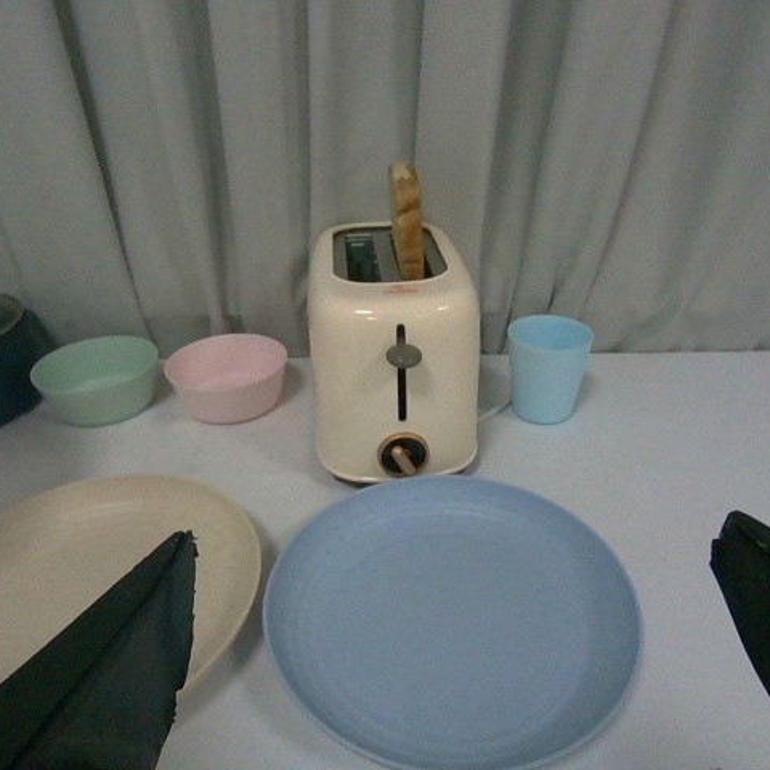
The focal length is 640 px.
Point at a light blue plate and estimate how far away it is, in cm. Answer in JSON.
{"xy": [453, 621], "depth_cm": 39.9}
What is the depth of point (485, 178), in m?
0.582
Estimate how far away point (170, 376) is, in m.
0.606
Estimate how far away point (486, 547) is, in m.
0.452
